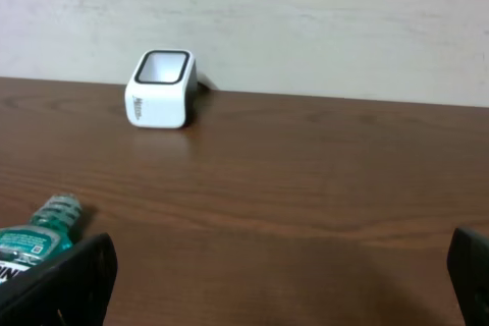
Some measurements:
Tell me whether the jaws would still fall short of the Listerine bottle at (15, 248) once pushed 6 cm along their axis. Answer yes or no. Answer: Yes
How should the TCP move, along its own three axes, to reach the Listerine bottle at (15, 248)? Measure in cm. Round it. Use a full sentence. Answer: Using the gripper's own axes, the move from the fingertips to the Listerine bottle at (15, 248) is 19 cm to the left, 10 cm down and 11 cm forward.
